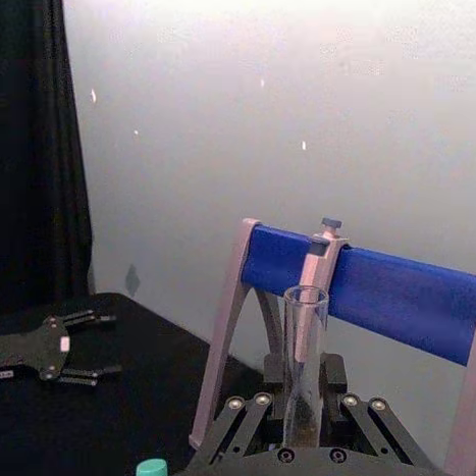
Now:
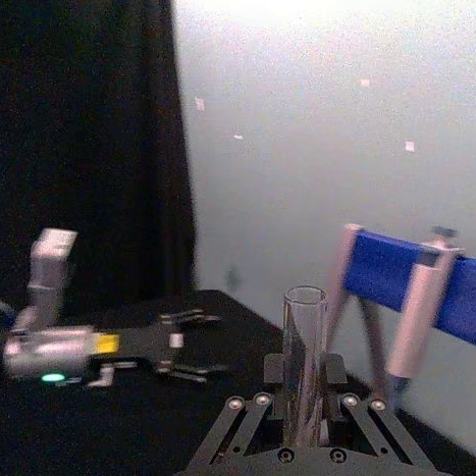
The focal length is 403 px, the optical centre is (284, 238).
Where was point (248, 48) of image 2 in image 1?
[143, 41]
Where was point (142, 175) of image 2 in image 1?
[25, 172]
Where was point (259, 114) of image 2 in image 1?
[156, 110]
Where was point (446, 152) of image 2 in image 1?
[336, 151]
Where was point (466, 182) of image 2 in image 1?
[353, 179]
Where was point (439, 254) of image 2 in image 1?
[328, 244]
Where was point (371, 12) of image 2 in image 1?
[265, 15]
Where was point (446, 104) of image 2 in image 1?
[335, 106]
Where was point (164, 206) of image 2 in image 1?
[52, 206]
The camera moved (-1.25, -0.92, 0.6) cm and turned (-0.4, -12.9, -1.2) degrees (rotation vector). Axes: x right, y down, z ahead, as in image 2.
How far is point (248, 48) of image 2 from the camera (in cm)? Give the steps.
Match in image 1: (143, 41)
Lens distortion: small
Without the rotation = (143, 41) rotated by (0.4, 12.9, 1.2) degrees = (243, 45)
Parallax in x = 243 - 248 = -5 px, too small to triangulate
Estimated depth ≈ 75.7 cm
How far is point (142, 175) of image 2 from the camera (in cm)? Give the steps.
Match in image 1: (25, 172)
Lens distortion: small
Without the rotation = (25, 172) rotated by (0.4, 12.9, 1.2) degrees = (140, 172)
Parallax in y = 172 - 175 = -3 px, too small to triangulate
Estimated depth ≈ 103.1 cm
